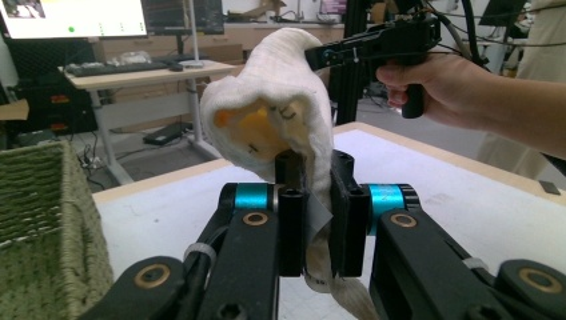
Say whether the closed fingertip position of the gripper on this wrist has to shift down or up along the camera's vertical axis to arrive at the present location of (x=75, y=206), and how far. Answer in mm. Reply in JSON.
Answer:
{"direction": "down", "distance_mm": 33}

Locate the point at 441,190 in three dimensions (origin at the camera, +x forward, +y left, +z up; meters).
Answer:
(0.479, -0.265, -0.052)

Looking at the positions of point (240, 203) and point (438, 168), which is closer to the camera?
point (240, 203)

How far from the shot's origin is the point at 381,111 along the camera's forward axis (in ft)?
10.285

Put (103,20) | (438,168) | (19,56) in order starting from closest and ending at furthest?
(438,168)
(103,20)
(19,56)

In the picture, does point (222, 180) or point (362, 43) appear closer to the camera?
point (362, 43)

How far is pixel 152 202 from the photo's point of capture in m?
0.444

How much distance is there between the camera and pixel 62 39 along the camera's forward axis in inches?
53.75

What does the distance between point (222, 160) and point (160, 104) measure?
59.07 inches

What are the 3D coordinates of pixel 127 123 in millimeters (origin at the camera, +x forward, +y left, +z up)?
(1802, 967, 223)

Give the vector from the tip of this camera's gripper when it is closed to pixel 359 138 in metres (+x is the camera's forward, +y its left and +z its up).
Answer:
(0.569, -0.173, 0.056)

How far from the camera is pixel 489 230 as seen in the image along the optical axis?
1.272 ft

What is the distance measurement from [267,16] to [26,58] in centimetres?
211.8

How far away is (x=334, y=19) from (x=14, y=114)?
10.394 feet

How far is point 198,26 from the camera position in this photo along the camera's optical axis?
177.1cm

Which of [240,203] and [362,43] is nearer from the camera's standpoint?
[240,203]

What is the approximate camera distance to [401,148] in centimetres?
63.0

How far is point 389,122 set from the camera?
2.836 metres

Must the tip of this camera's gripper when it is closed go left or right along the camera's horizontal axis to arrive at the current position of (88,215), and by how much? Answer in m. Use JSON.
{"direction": "left", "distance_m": 0.208}

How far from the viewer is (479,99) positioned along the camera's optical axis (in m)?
0.275

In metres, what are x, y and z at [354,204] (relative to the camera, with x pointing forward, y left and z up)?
(0.078, -0.020, -0.012)

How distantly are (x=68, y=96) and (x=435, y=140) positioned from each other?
2982 millimetres

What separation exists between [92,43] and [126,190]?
1507mm

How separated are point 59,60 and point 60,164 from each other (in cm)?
251.9

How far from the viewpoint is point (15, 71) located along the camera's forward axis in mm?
2294

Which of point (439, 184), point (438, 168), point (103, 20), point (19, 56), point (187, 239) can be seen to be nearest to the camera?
point (187, 239)

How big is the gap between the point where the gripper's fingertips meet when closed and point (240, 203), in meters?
0.038
